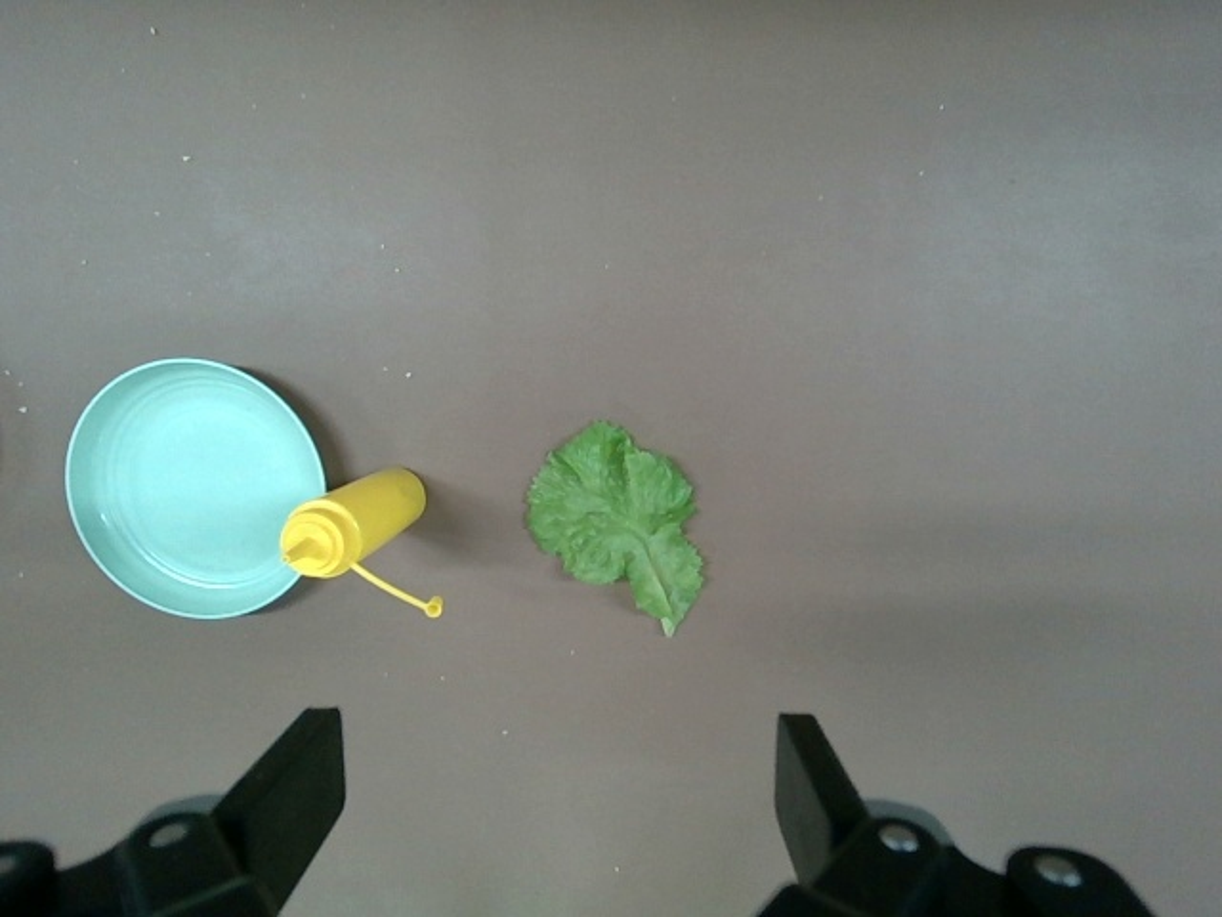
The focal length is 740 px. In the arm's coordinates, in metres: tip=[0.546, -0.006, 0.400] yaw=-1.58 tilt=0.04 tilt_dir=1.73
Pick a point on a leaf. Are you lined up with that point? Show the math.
Leaf: pixel (608, 505)
Going straight down, the gripper lands at: (617, 477)
Offset right in the image ≈ -0.007 m
Offset up in the image ≈ -0.020 m
Image right, in the arm's axes = (cos(yaw), sin(yaw)) = (cos(-1.58), sin(-1.58)) = (-0.009, -1.000)
Image up, in the arm's axes = (-sin(yaw), cos(yaw)) = (1.000, -0.009)
Move = offset right × image right + offset up × image up = -0.007 × (-0.009, -1.000) + (-0.020) × (1.000, -0.009) = (-0.020, 0.007) m
New position = tip + move = (0.546, -0.006) + (-0.020, 0.007) = (0.526, 0.001) m
Length of the move = √((-0.020)² + 0.007²) = 0.021 m
Lined up (within 0.02 m)? 0.021 ≥ 0.02, so no
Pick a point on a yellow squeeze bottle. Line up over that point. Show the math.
Yellow squeeze bottle: pixel (340, 526)
Going straight down, the gripper lands at: (617, 477)
Offset right in the image ≈ -0.153 m
Offset up in the image ≈ -0.006 m
Image right, in the arm's axes = (cos(yaw), sin(yaw)) = (cos(-1.58), sin(-1.58)) = (-0.009, -1.000)
Image up, in the arm's axes = (-sin(yaw), cos(yaw)) = (1.000, -0.009)
Move = offset right × image right + offset up × image up = -0.153 × (-0.009, -1.000) + (-0.006) × (1.000, -0.009) = (-0.005, 0.153) m
New position = tip + move = (0.546, -0.006) + (-0.005, 0.153) = (0.541, 0.147) m
Length of the move = √((-0.005)² + 0.153²) = 0.153 m
Lined up before the move (within 0.02 m)? 0.153 ≥ 0.02, so no
